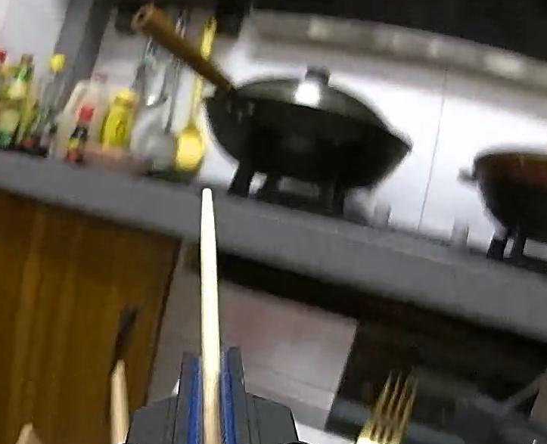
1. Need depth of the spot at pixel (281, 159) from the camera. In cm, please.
~68.5 centimeters
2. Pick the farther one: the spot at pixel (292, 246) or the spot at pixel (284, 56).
the spot at pixel (284, 56)
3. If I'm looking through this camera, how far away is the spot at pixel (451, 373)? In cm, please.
~39.5 centimeters
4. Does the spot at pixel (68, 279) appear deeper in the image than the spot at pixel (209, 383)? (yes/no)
yes
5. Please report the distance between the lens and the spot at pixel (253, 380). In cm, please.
~44.7 centimeters
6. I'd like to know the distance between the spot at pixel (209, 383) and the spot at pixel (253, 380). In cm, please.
~35.3 centimeters
